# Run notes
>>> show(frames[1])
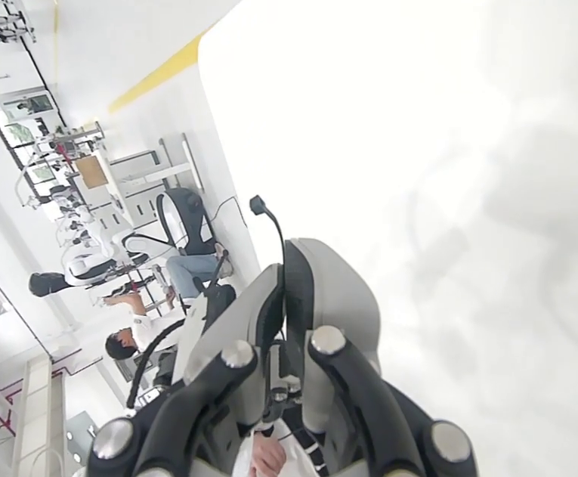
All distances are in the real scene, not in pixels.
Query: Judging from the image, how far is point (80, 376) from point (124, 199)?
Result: about 4.88 metres
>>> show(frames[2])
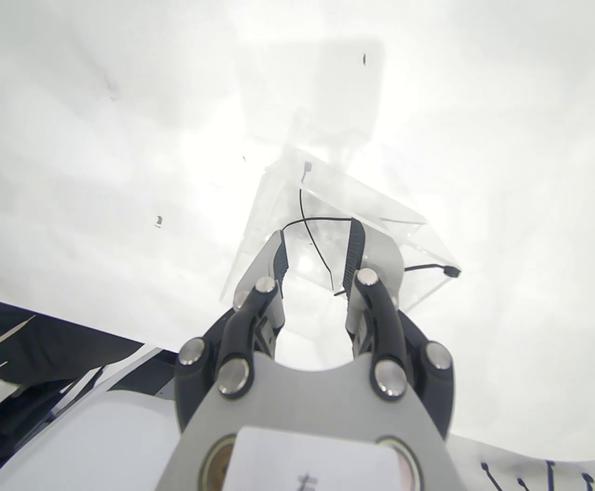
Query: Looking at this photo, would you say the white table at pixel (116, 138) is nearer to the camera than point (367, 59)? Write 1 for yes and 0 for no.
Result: 0
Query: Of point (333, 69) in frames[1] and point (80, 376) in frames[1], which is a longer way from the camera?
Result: point (80, 376) in frames[1]
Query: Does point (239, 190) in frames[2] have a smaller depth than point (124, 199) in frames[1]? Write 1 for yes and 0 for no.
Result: 1
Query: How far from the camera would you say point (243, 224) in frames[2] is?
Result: about 0.15 metres
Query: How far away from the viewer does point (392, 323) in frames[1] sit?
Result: about 0.34 metres
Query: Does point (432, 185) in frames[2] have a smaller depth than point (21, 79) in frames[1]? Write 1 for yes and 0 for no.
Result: 1
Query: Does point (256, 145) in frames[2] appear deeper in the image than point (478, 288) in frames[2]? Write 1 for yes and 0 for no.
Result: 0
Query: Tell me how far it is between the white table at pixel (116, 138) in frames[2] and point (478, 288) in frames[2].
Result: about 0.25 metres
